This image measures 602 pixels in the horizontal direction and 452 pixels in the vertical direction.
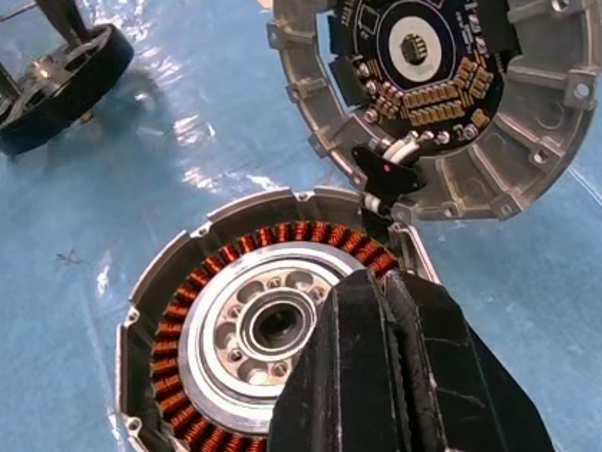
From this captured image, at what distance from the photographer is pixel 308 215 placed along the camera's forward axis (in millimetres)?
189

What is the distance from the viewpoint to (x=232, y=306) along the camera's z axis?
16.9 cm

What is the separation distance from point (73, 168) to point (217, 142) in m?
0.075

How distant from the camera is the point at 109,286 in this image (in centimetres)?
22.9

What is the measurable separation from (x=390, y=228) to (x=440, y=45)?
0.057 m

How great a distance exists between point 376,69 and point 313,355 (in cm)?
10.6

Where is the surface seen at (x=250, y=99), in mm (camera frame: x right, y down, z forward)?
(-25, -63, 285)

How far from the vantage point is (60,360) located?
0.693ft

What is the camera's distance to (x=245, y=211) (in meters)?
0.186

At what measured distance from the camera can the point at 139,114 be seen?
299 mm

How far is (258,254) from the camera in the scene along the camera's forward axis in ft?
0.586

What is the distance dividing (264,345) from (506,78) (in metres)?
0.094

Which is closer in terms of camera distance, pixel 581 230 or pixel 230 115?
pixel 581 230

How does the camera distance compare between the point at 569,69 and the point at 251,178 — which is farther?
the point at 251,178

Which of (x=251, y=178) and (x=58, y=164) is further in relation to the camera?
(x=58, y=164)

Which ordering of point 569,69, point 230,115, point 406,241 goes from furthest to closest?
point 230,115
point 406,241
point 569,69

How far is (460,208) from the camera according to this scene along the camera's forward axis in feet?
0.499

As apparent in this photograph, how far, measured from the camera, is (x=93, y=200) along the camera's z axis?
265 millimetres

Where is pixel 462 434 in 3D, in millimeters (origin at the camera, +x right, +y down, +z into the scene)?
(17, 22, 60)

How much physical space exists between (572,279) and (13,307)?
214 millimetres

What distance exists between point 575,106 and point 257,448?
0.109m

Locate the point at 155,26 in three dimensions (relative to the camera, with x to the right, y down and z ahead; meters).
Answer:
(-0.089, -0.122, 0.351)

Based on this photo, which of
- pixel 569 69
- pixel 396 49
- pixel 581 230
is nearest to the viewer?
pixel 569 69
